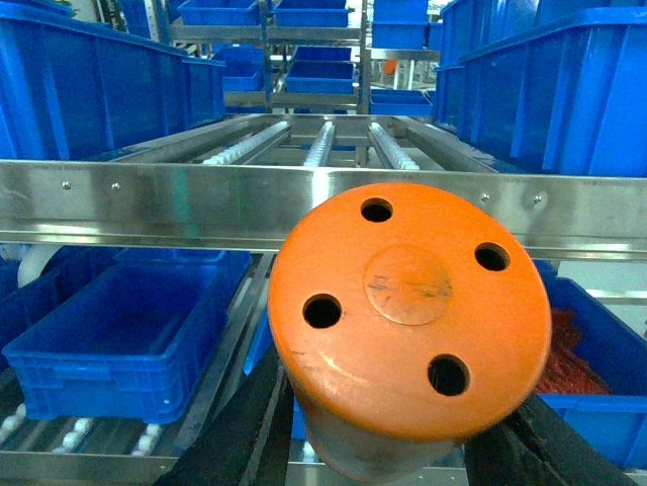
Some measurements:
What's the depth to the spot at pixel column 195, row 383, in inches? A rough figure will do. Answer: 36
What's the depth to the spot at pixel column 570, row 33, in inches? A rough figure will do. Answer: 16
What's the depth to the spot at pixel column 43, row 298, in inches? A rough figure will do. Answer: 42
